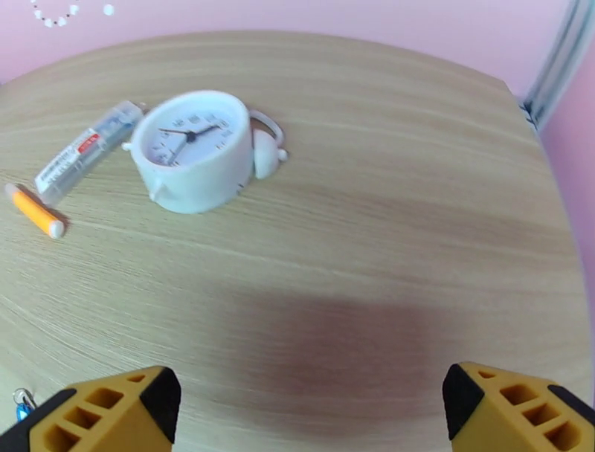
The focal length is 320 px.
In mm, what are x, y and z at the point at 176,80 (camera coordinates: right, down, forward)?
(-144, -168, 288)

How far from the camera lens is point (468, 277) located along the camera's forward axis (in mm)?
192

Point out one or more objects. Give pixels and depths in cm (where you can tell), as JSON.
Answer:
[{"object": "white alarm clock", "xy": [195, 149], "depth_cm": 19.5}, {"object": "clear tube", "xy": [85, 153]}, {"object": "orange pen", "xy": [33, 210]}]

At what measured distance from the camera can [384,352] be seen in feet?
0.55

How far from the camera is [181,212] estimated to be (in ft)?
0.66

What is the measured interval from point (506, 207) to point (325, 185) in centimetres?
15.8

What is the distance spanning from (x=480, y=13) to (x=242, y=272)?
0.43m

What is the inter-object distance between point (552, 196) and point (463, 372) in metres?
0.27

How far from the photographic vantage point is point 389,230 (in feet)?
0.68

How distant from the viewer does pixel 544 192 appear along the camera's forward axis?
0.24 metres

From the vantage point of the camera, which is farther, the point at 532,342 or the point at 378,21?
the point at 378,21

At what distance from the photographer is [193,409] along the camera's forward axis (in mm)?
142

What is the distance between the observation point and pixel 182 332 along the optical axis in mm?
163

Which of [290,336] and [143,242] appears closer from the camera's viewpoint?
[290,336]

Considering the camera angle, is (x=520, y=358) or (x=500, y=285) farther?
(x=500, y=285)

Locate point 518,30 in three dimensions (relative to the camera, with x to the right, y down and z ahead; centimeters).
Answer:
(29.6, -28.6, 27.6)

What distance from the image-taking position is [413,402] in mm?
151

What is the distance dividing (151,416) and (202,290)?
110 mm
